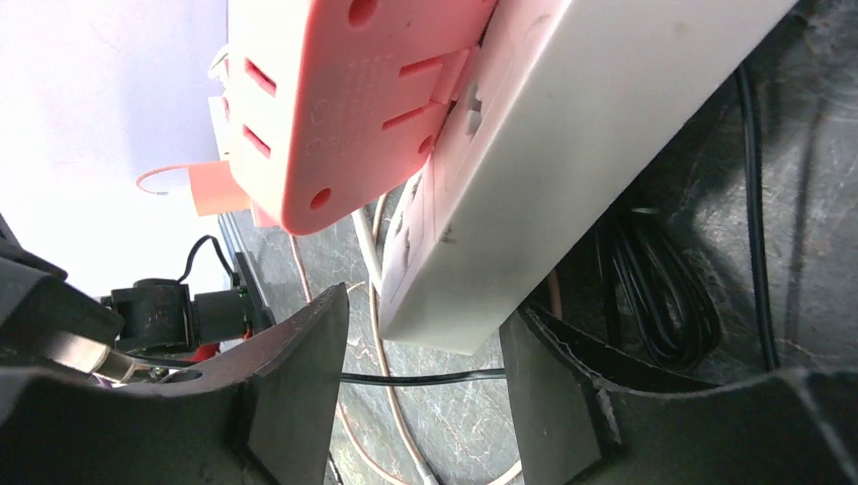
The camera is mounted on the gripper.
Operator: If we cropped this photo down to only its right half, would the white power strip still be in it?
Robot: yes
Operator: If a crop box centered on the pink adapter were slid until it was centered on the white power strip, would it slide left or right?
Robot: right
